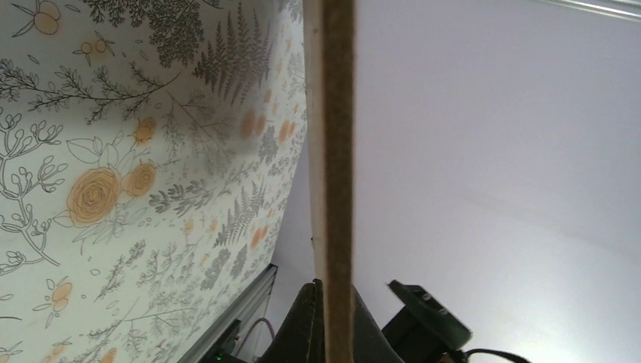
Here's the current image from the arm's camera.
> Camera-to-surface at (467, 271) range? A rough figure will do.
About 72 cm.
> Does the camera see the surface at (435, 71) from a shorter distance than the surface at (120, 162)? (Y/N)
N
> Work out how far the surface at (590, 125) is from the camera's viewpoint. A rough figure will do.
Somewhere near 63 cm.
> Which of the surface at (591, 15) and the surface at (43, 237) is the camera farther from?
It's the surface at (591, 15).
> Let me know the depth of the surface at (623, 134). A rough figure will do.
The camera is 61 cm from the surface at (623, 134).
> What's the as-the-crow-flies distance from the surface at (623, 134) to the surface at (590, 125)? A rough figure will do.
About 6 cm apart.
